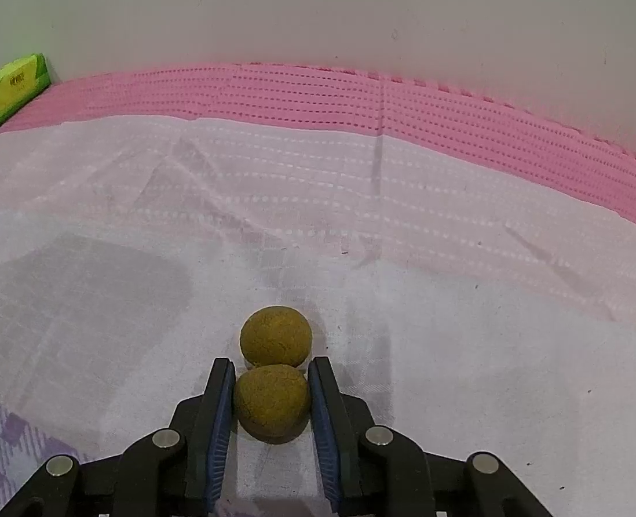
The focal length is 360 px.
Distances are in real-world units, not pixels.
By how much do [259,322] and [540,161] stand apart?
0.287 m

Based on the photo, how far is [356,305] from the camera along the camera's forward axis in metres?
0.149

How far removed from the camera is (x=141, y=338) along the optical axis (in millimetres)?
130

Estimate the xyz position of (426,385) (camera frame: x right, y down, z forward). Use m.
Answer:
(0.042, 0.047, 0.125)

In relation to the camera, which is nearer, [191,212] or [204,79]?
[191,212]

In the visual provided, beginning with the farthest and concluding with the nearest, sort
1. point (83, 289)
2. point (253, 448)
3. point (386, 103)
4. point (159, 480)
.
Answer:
1. point (386, 103)
2. point (83, 289)
3. point (253, 448)
4. point (159, 480)

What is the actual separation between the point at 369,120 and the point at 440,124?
6.6cm

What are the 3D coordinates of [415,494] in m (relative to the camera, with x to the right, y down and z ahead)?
(0.021, 0.046, 0.058)

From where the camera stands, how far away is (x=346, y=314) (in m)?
0.145

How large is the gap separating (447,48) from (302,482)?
39.5 cm

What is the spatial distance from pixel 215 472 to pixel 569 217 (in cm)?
26.9

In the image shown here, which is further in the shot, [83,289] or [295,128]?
[295,128]

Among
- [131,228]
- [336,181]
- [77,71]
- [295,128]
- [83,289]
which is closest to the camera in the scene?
[83,289]

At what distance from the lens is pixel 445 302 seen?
153 millimetres

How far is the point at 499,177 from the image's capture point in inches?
9.23

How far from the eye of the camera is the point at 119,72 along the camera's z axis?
0.366m

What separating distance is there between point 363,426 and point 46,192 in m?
0.245

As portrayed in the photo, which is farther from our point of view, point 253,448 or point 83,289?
point 83,289

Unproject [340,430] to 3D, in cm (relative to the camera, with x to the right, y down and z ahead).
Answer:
(0.7, 4.2, 8.1)

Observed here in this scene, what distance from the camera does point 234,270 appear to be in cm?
15.7

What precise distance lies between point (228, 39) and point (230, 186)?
255 mm

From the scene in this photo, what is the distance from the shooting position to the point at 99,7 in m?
0.300

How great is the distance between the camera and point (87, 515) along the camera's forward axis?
5.1 cm
